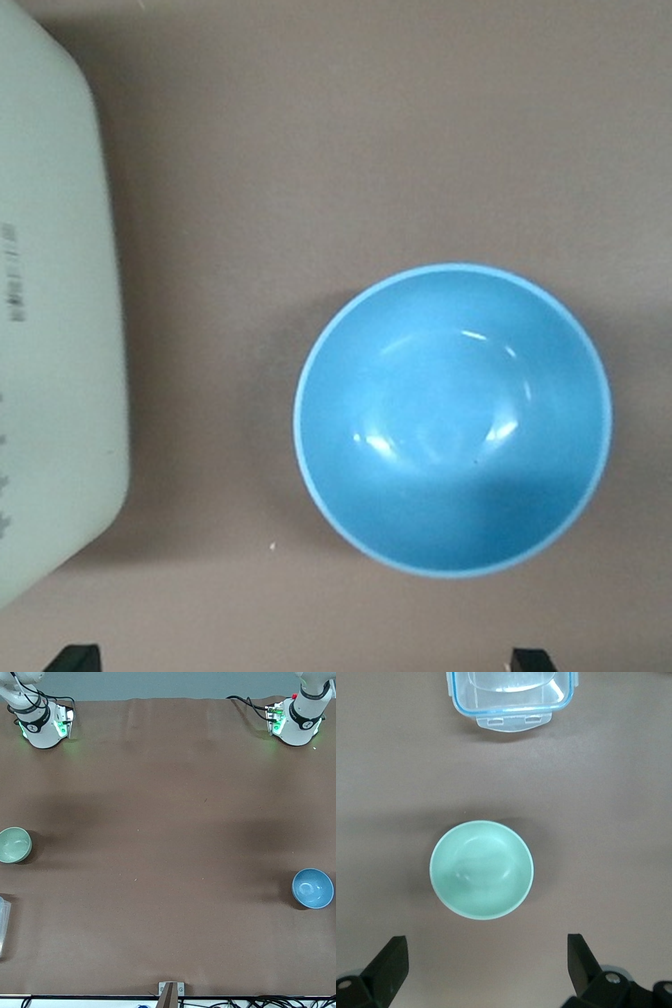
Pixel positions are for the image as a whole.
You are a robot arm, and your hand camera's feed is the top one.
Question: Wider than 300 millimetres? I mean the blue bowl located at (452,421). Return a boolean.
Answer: false

